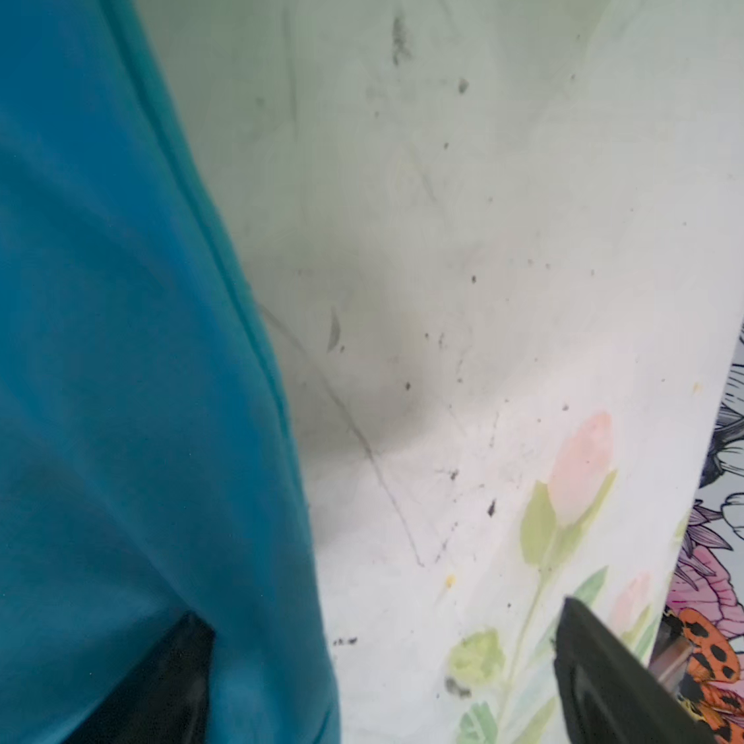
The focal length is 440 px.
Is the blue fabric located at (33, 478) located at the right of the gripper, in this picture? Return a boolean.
false
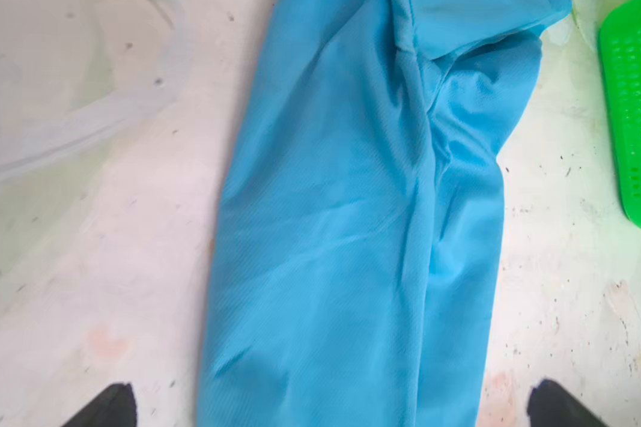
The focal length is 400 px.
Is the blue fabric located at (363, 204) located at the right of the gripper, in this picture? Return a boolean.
true
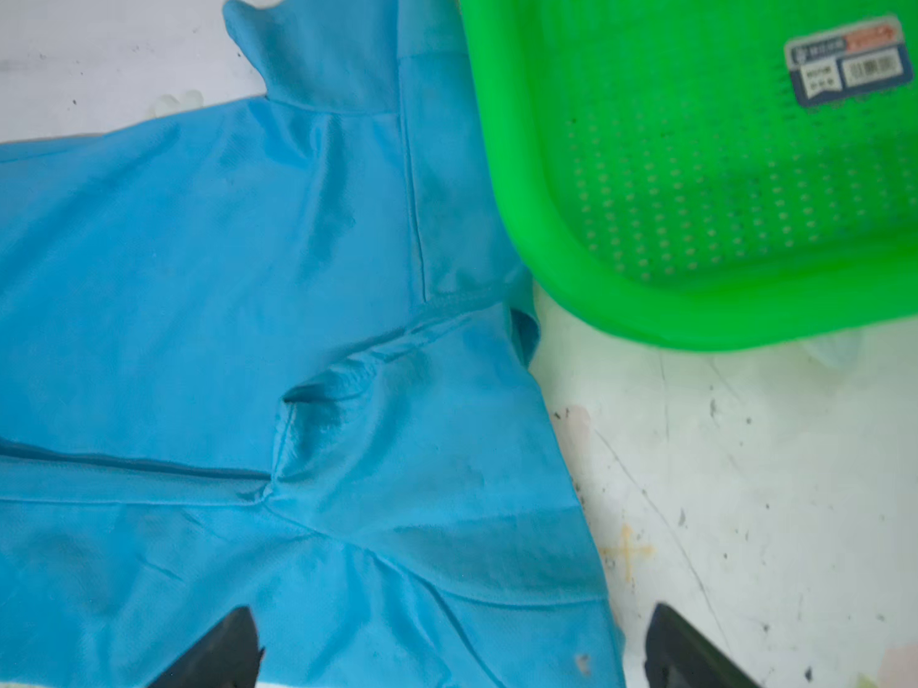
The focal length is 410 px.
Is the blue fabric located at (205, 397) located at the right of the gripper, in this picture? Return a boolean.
false
